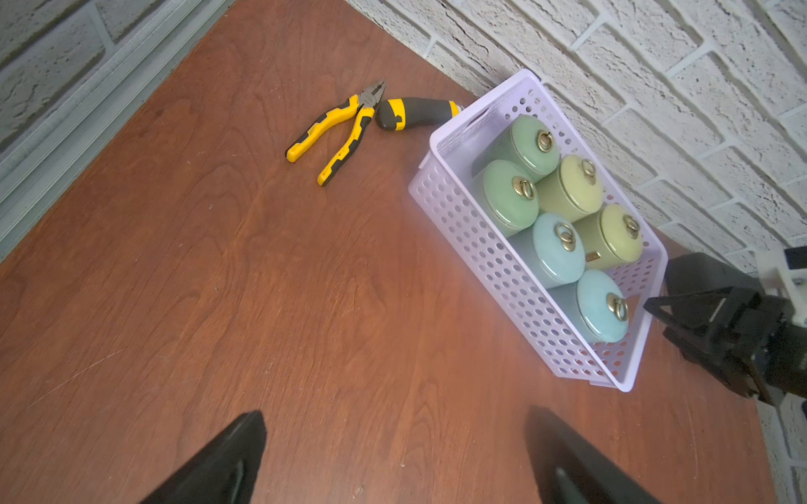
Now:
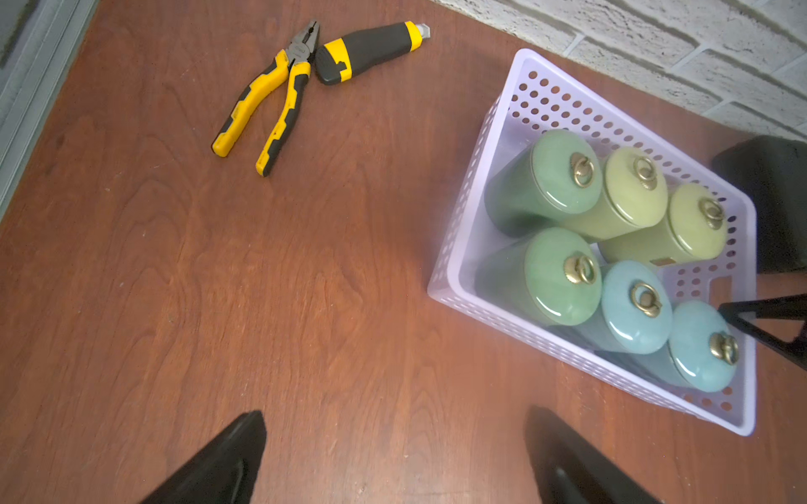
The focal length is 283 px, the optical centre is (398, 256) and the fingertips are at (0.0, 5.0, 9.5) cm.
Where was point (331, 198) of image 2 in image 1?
[372, 218]
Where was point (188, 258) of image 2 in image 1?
[243, 237]
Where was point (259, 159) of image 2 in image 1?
[322, 171]
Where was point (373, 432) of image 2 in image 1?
[377, 436]
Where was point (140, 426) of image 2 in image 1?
[165, 381]
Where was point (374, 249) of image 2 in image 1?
[400, 269]
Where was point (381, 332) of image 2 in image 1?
[396, 342]
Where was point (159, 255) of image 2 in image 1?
[219, 228]
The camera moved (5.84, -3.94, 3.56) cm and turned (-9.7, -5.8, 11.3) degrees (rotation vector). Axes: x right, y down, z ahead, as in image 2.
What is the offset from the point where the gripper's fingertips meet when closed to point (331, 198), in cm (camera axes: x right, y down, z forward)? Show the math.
Match in image 1: (372, 218)
Lens distortion: small
Without the rotation = (372, 218) rotated by (9.7, 5.8, -11.3) degrees = (388, 172)
Disparity in x = 388 - 331 = 57 px
Pixels from centre = 388 - 398 = -10 px
Depth = (focal length * move right - pixels from centre * move ahead) / disparity = (283 * 5.84 - (-10) * 3.56) / 57 = (1652.72 - (-35.6)) / 57 = 1688.32 / 57 = 29.6 cm
Right of the camera: about -7.0 cm
Down from the camera: about -5.7 cm
Offset = (right, down, depth) - fingertips = (-7.0, -5.7, 29.6) - (0.0, 5.0, 9.5) = (-7.0, -10.7, 20.1) cm
If I closed now, would that point be between the fingertips? no
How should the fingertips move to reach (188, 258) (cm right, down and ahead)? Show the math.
Match in image 1: (243, 237)
Lens distortion: small
Without the rotation = (243, 237) rotated by (9.7, 5.8, -11.3) degrees = (271, 218)
Disparity in x = 271 - 188 = 83 px
Pixels from centre = 271 - 398 = -127 px
Depth = (focal length * move right - pixels from centre * move ahead) / disparity = (283 * 5.84 - (-127) * 3.56) / 83 = (1652.72 - (-452.12)) / 83 = 2104.84 / 83 = 25.4 cm
Right of the camera = (x - centre x) * depth / focal length = (188 - 398) * 25.4 / 283 = -18.8 cm
Down from the camera = (y - centre y) * depth / focal length = (258 - 256) * 25.4 / 283 = 0.2 cm
Offset = (right, down, depth) - fingertips = (-18.8, 0.2, 25.4) - (0.0, 5.0, 9.5) = (-18.8, -4.8, 15.9) cm
If I closed now, would that point be between the fingertips? no
